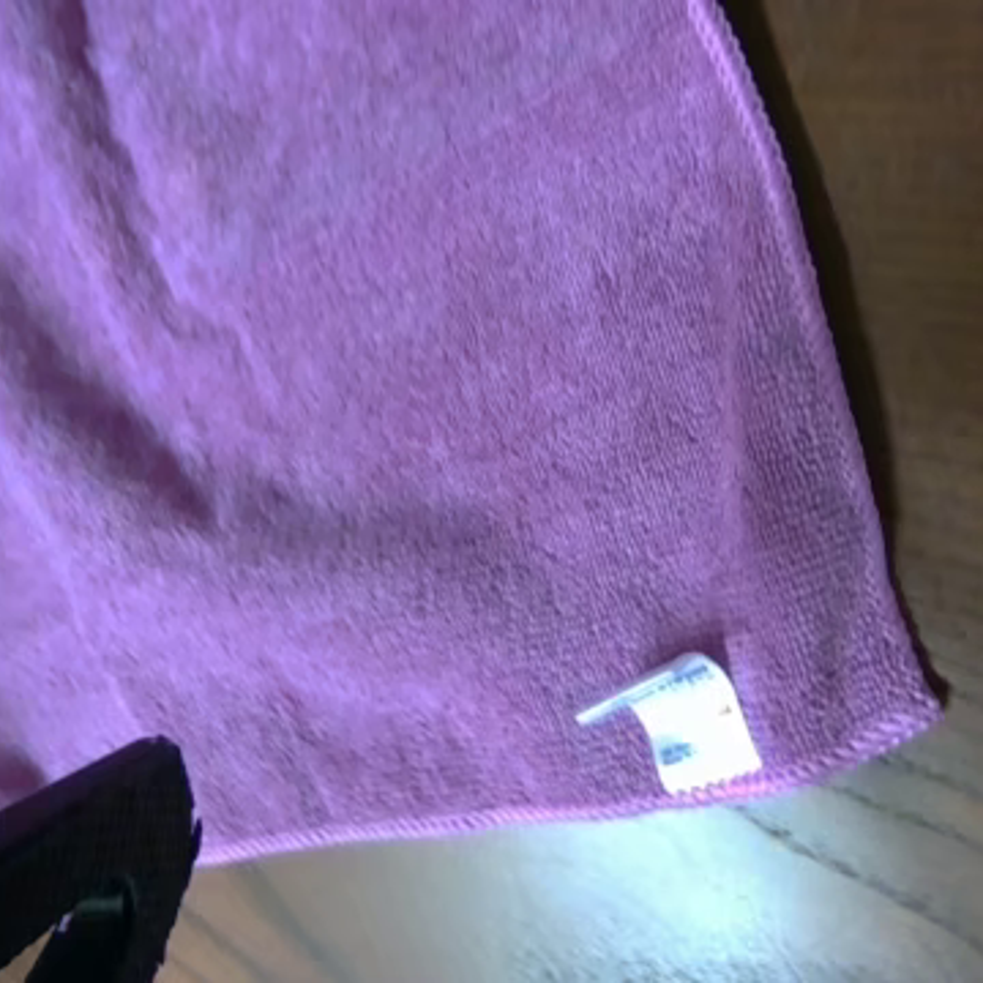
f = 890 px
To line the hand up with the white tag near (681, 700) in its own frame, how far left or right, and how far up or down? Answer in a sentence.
Aligning the claw with the white tag near (681, 700) in the gripper frame takes 1.3 centimeters right and 3.3 centimeters down.
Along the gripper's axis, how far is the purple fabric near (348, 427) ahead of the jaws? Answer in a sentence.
In the pointing direction, the distance still to close between the jaws and the purple fabric near (348, 427) is 10.9 centimeters.
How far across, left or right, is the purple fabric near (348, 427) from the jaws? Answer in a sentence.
The side offset from the fingertips to the purple fabric near (348, 427) works out to 5.7 centimeters left.
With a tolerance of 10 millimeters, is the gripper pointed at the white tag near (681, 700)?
No.
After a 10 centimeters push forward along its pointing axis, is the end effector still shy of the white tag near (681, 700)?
No.
